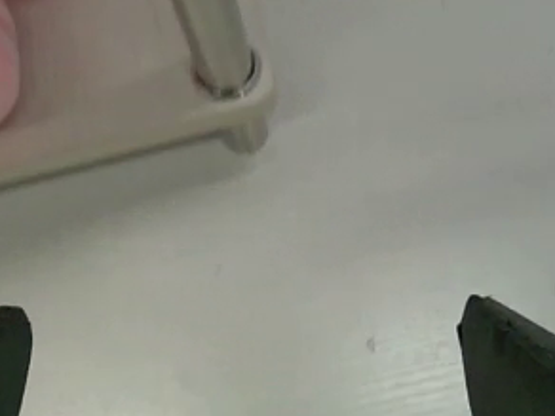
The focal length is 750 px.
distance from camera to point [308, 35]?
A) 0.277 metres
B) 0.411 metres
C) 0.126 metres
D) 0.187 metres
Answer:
B) 0.411 metres
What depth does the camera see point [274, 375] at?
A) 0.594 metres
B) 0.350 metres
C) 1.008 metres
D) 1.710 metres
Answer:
B) 0.350 metres
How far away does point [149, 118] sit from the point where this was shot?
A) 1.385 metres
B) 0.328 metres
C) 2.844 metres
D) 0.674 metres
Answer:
B) 0.328 metres
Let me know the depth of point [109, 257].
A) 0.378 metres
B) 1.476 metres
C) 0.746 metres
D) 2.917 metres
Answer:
A) 0.378 metres
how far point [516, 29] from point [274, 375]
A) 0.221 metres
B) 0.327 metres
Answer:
A) 0.221 metres
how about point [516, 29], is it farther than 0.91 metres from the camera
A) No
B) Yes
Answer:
A) No
